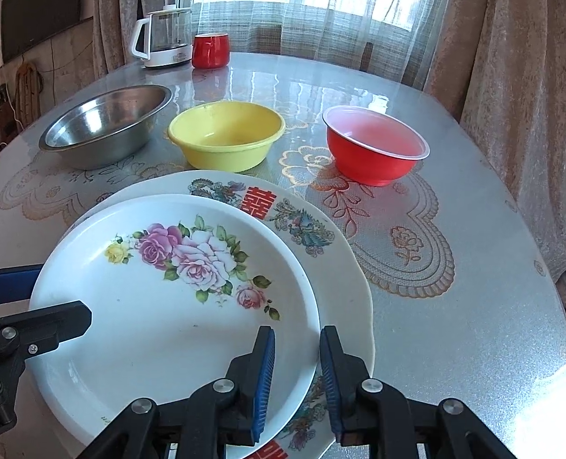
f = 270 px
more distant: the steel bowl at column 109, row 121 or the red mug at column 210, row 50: The red mug.
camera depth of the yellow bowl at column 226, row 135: 298mm.
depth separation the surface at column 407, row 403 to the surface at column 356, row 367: 22mm.
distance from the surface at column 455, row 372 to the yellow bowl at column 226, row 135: 321mm.
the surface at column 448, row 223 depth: 252mm.
